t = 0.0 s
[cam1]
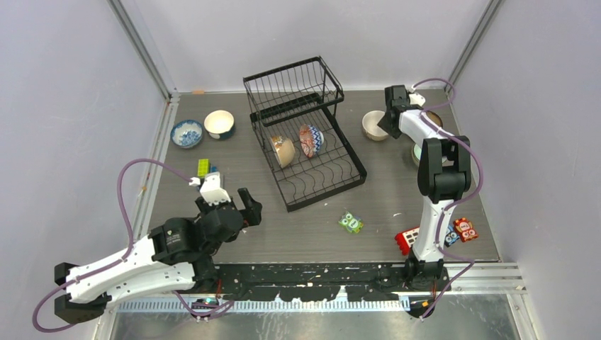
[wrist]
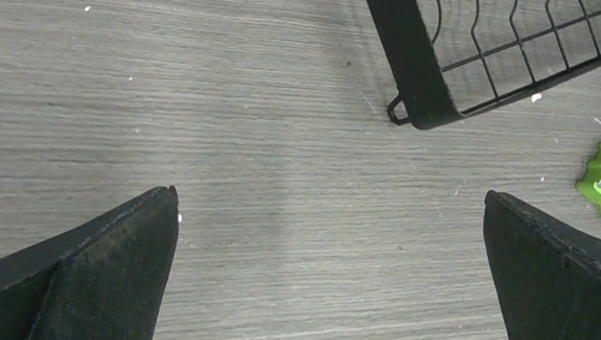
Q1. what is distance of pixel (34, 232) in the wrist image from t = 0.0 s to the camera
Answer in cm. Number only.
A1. 28.4

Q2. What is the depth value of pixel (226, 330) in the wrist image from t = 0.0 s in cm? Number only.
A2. 31.0

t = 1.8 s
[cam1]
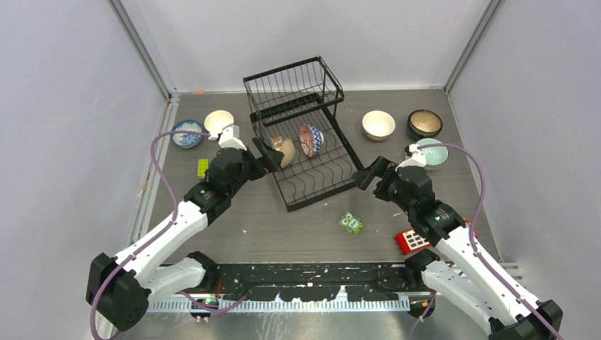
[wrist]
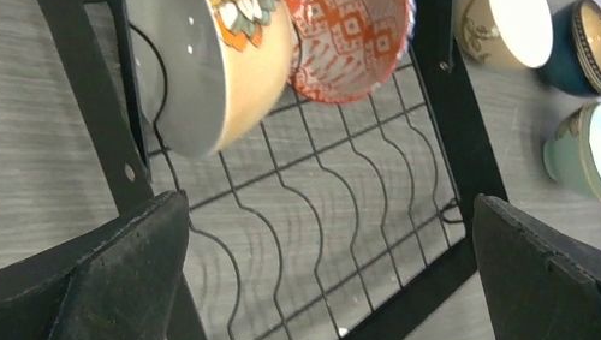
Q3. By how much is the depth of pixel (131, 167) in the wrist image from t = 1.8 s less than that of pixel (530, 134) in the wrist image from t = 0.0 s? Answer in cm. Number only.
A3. 13.3

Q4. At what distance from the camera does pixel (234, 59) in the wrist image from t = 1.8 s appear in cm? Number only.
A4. 22.2

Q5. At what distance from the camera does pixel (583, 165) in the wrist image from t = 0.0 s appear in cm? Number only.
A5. 39.5

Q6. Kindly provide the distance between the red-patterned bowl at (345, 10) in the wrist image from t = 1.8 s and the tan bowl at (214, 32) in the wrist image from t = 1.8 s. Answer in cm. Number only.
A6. 17.9

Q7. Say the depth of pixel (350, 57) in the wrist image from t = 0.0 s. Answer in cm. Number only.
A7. 34.2

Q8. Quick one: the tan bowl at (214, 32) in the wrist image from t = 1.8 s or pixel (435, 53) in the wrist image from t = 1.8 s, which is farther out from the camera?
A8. pixel (435, 53) in the wrist image from t = 1.8 s

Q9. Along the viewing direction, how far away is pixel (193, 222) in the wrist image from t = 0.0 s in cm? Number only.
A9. 30.8

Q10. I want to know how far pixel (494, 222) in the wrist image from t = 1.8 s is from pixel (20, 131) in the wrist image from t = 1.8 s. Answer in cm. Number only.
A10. 24.8

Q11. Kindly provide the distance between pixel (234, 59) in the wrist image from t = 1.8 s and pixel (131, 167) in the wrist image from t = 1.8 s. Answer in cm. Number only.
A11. 7.3

